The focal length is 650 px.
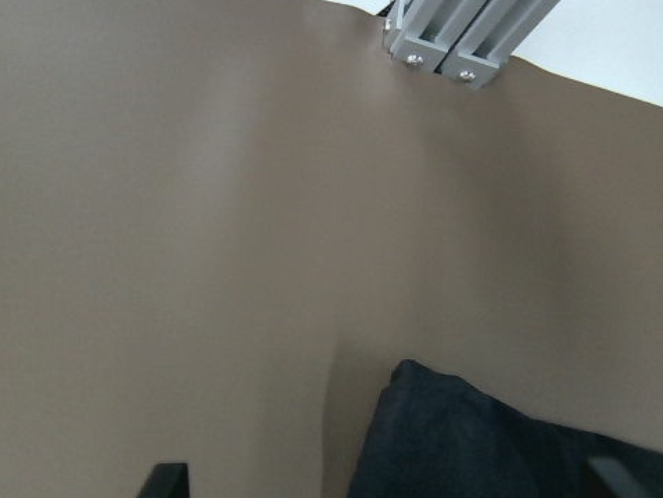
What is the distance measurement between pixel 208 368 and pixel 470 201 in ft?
0.564

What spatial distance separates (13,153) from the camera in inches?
11.76

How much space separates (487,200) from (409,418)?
135mm

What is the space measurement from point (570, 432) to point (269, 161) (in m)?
0.206

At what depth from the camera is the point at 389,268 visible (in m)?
0.332

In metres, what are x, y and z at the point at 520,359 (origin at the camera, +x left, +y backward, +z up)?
(-0.098, -0.335, -0.057)

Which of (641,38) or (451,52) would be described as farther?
(641,38)

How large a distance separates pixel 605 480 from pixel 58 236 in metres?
0.245

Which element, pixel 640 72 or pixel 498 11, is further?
pixel 640 72

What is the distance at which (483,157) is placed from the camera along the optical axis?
0.375 metres

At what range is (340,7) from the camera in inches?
15.00

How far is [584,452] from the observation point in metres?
0.323

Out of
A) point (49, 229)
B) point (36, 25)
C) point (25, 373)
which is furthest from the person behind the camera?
point (36, 25)

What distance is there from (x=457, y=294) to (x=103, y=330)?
17.5 centimetres

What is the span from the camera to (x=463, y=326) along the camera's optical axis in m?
0.333

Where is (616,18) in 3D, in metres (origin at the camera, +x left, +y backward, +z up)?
(-0.247, -0.555, 0.200)

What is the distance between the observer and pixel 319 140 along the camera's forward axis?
0.348 metres

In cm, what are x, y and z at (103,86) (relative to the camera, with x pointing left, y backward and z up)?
(11.5, -32.4, 8.2)

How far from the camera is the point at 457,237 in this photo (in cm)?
35.1

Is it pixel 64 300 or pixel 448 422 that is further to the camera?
pixel 448 422

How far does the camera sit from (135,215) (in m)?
0.304

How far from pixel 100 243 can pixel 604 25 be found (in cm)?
46.2

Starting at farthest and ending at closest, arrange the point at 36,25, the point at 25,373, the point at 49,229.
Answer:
the point at 36,25 > the point at 49,229 > the point at 25,373
